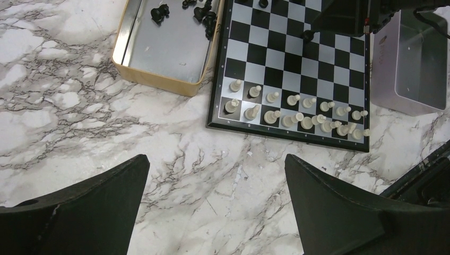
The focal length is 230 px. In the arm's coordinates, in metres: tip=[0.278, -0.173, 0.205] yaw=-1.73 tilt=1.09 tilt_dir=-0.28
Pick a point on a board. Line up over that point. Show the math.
Board: pixel (318, 69)
Going straight down, the gripper lands at: (190, 169)
Gap right in the image ~ 0.207 m
Gap up in the image ~ 0.166 m
Image right, in the arm's axes = (cos(yaw), sin(yaw)) = (cos(-1.73), sin(-1.73)) = (-0.159, -0.987)
Image up, in the arm's axes = (-sin(yaw), cos(yaw)) = (0.987, -0.159)
Move = gap right * image right + gap up * image up = 0.207 * (-0.159, -0.987) + 0.166 * (0.987, -0.159) = (0.131, -0.231) m
Goal = tip + move = (0.278, -0.173) + (0.131, -0.231) = (0.409, -0.404) m
Distance to move = sqrt(0.131**2 + (-0.231)**2) = 0.266 m
Lined up already (within 0.02 m)? 0.266 >= 0.02, so no
